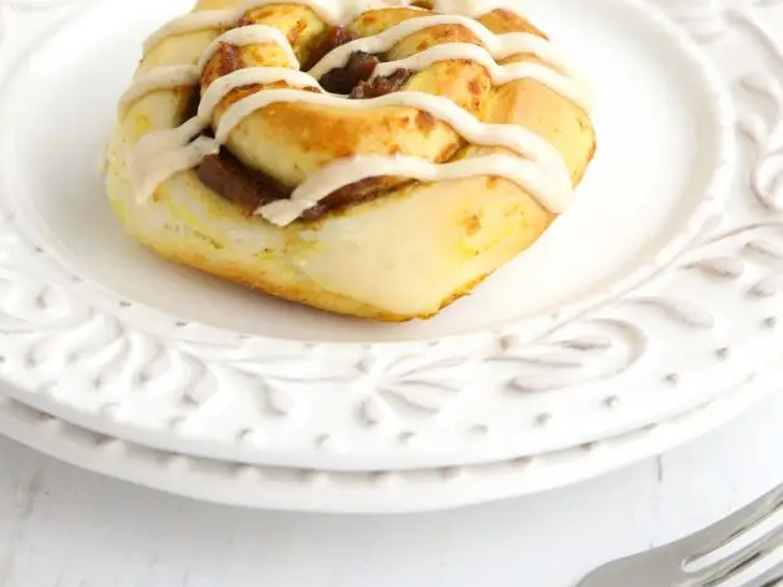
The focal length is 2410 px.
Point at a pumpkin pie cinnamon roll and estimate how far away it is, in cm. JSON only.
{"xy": [349, 132], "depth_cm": 50.2}
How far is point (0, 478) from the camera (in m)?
0.50
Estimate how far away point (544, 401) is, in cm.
47.4
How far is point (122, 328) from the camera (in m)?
0.49
